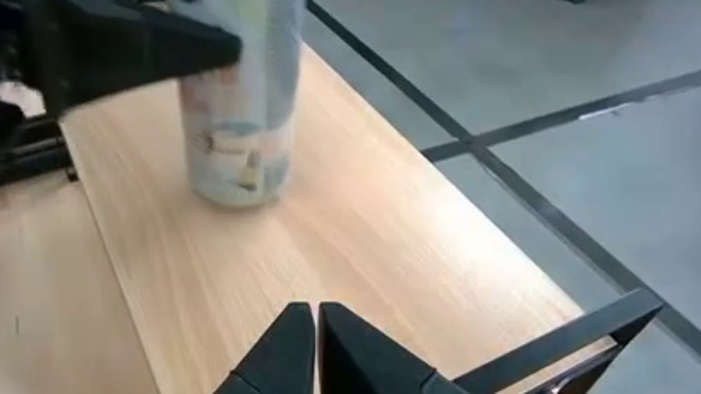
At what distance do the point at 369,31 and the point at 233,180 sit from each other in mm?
2477

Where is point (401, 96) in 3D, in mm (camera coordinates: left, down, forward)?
(-191, -388, 2262)

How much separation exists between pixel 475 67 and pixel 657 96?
71.1 centimetres

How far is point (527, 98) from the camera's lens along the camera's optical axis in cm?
233.6

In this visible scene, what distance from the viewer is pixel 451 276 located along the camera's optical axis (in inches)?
11.17

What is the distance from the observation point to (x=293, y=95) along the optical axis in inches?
10.09

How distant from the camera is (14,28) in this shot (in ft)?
0.58

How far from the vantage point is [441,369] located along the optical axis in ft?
0.80

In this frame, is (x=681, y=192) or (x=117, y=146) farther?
(x=681, y=192)

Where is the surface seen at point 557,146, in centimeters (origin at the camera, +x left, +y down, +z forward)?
(-72.8, -17.5, 212.3)

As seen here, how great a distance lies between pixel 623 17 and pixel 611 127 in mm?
987

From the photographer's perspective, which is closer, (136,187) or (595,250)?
(136,187)

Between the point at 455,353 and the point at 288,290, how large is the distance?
0.264 ft

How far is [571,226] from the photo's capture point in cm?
182.0

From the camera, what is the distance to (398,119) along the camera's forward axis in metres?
2.15

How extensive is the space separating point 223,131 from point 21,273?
285mm

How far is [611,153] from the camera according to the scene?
213.0cm

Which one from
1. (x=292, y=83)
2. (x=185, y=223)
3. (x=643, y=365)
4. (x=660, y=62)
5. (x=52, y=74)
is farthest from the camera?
(x=660, y=62)

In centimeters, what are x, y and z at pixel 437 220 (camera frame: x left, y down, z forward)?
(-4.6, 1.3, 31.4)

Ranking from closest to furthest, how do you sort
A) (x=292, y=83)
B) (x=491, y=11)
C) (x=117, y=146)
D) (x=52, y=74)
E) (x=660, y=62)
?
1. (x=52, y=74)
2. (x=292, y=83)
3. (x=117, y=146)
4. (x=660, y=62)
5. (x=491, y=11)

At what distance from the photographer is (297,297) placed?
26.2 cm

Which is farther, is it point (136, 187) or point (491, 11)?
point (491, 11)

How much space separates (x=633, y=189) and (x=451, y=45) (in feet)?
3.34
